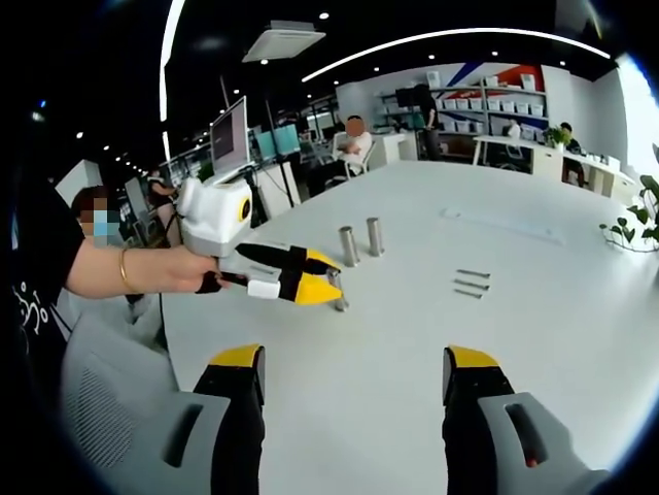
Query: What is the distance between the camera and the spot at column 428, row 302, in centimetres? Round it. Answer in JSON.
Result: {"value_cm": 26}
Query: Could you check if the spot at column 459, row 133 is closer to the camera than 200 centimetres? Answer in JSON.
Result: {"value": false}
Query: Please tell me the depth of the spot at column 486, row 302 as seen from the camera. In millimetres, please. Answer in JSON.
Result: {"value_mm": 230}
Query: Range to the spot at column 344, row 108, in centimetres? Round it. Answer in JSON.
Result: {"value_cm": 539}
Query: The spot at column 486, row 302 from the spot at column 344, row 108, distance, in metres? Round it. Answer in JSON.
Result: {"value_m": 6.68}
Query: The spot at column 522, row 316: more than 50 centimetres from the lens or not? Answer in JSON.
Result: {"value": false}
